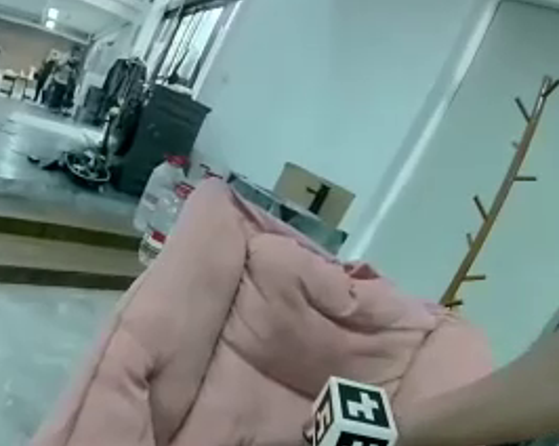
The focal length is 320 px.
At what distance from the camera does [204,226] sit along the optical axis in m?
0.47

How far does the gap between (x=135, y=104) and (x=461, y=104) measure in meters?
2.16

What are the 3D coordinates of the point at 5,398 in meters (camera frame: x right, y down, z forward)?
(-0.860, 0.500, 0.667)

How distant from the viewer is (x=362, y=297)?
20.32 inches

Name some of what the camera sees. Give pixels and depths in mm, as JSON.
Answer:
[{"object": "pink lounger", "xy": [242, 327], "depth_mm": 480}]

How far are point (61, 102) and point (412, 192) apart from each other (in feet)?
17.23

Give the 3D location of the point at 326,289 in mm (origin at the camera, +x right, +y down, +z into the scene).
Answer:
(78, 106, 509)

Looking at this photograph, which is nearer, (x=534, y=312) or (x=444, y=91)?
(x=534, y=312)

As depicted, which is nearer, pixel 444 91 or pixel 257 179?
pixel 444 91

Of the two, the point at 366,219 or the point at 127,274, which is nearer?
the point at 127,274

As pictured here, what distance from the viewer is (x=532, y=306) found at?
1262mm

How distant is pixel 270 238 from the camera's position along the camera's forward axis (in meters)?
0.54

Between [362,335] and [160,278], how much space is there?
0.34 m

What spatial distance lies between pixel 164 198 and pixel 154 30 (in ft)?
15.29

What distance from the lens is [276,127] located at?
7.774 feet

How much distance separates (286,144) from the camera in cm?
226.0

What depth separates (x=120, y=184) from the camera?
7.582ft

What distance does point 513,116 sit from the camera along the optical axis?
4.976 ft
